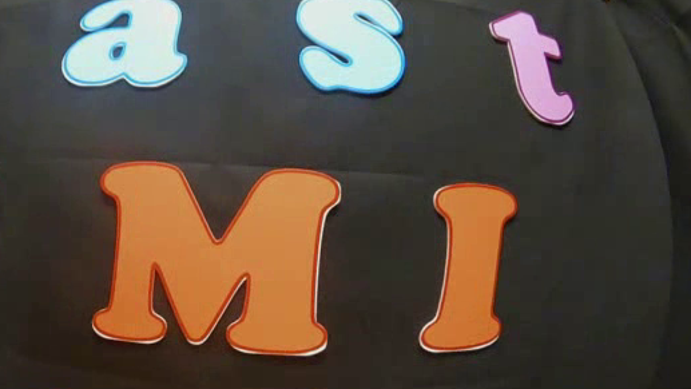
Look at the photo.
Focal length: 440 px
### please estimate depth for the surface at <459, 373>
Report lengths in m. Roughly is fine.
0.66

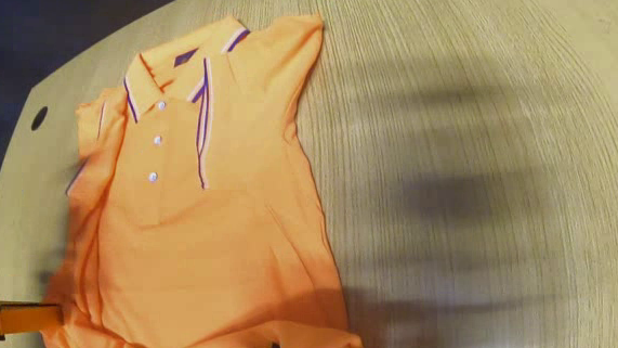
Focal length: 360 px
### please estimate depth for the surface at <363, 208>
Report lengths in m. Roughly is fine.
0.22

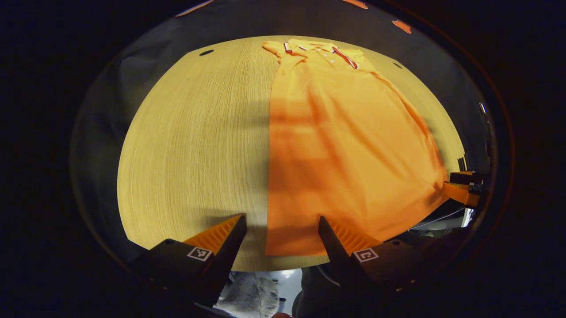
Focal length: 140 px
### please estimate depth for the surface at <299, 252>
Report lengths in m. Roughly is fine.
0.13

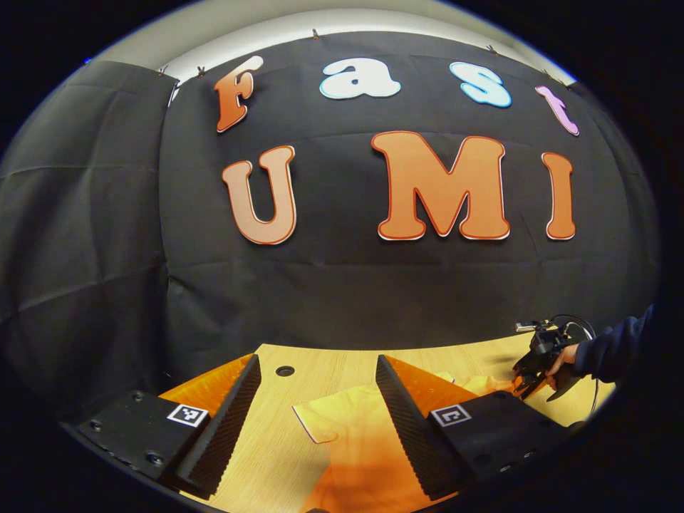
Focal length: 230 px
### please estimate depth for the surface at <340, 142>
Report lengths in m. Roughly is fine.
0.55

